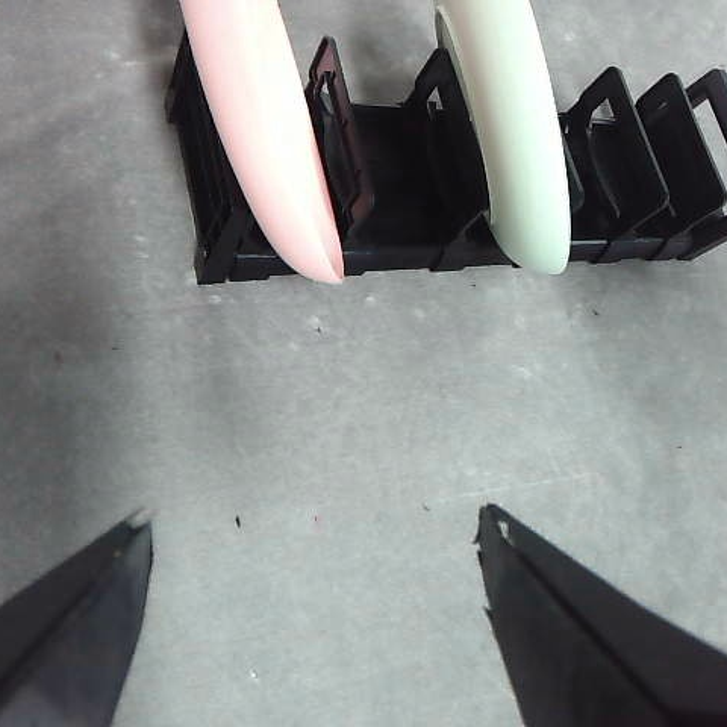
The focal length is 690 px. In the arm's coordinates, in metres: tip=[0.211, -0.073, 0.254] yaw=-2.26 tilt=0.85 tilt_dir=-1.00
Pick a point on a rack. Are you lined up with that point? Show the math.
Rack: pixel (397, 168)
Spot straight below the gripper: (157, 629)
Error right in the image ~ 0.127 m
Error up in the image ~ 0.288 m
Image right, in the arm's axes = (cos(yaw), sin(yaw)) = (cos(-2.26), sin(-2.26)) = (-0.636, -0.772)
Image up, in the arm's axes = (-sin(yaw), cos(yaw)) = (0.772, -0.636)
Move = error right * image right + error up * image up = 0.127 * (-0.636, -0.772) + 0.288 * (0.772, -0.636) = (0.142, -0.281) m
Goal = tip + move = (0.211, -0.073) + (0.142, -0.281) = (0.353, -0.354) m
Distance to move = sqrt(0.142**2 + (-0.281)**2) = 0.315 m
Lined up (within 0.02 m)? 0.315 >= 0.02, so no
